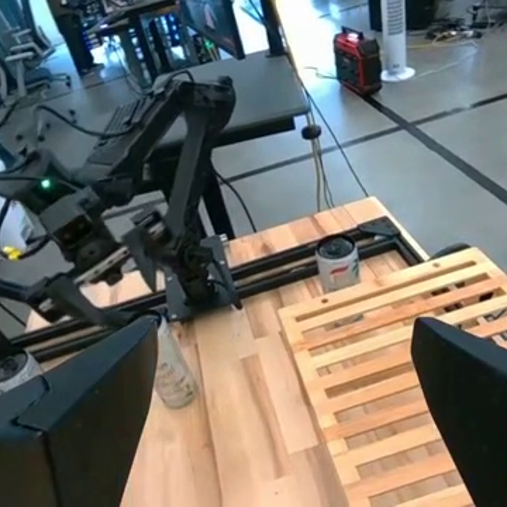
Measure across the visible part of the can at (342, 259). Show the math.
Real size ~ 5.7 cm
Endpoints: (317, 266), (358, 256)
Size in pixels = sqrt((358 - 317)**2 + (266 - 256)**2) = 42 px
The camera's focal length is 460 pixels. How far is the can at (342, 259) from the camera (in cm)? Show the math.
Distance = focal length * real size / size in pixels = 460 * 5.7 / 42 = 62.4 cm
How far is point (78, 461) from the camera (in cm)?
6.7
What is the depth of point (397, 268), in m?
0.78
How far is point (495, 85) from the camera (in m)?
3.18
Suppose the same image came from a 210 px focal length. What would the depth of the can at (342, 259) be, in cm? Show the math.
Distance = focal length * real size / size in pixels = 210 * 5.7 / 42 = 28.5 cm
